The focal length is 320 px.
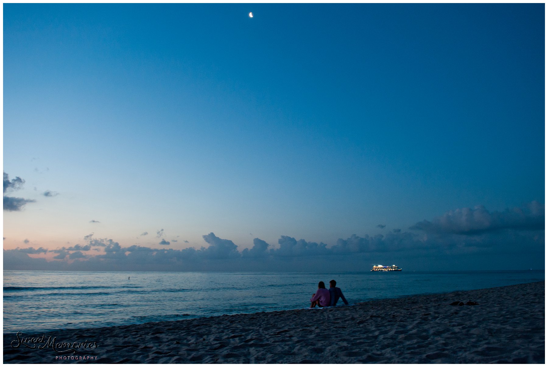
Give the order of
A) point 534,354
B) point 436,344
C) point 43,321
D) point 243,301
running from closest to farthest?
point 534,354, point 436,344, point 43,321, point 243,301

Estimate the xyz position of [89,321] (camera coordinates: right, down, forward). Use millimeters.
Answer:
(-8974, 6710, 15789)

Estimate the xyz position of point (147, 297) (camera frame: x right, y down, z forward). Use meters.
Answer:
(-11.22, 10.12, 28.83)

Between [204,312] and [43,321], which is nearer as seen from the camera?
[43,321]

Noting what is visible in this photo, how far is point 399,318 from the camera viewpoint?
10.2 metres

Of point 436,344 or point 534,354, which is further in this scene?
point 436,344

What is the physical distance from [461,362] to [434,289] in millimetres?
37484

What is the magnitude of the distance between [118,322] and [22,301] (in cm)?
1703

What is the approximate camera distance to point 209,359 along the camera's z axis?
6.43 metres

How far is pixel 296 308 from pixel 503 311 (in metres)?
11.2

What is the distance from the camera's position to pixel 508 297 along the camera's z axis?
15312mm

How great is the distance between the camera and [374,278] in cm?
7575

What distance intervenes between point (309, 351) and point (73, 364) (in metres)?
4.63

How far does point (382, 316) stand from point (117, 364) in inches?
316

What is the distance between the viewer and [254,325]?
34.3ft

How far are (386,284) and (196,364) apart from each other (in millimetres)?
44588

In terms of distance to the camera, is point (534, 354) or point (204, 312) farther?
point (204, 312)

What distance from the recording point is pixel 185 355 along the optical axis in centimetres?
682

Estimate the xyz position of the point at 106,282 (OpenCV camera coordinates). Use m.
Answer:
(-31.45, 18.48, 60.97)

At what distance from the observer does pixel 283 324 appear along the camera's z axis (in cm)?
1043

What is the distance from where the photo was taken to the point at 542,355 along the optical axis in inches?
209

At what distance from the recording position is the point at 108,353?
7.19 m

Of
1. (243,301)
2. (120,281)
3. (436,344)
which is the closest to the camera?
(436,344)
